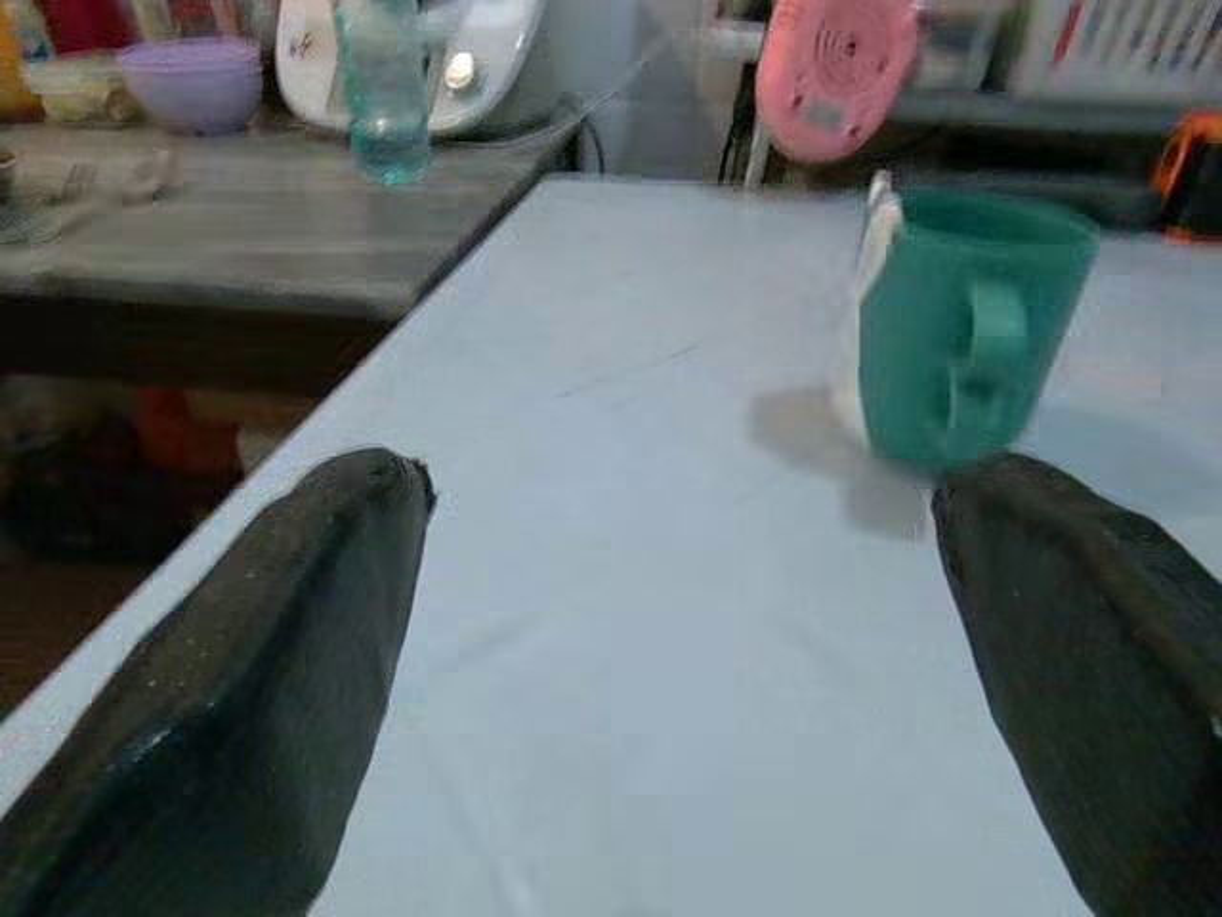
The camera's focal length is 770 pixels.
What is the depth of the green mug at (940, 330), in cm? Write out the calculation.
Real span ≈ 7.0 cm
Edge pixels: (855, 315), (1058, 351)
Span in the image = √((1058 - 855)² + (351 - 315)²) = 206 px
Depth = focal length × real span / span in the image = 770 × 7.0 / 206 = 26.2 cm
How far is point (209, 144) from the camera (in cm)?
82.4
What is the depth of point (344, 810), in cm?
7.6
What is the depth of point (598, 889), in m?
0.168
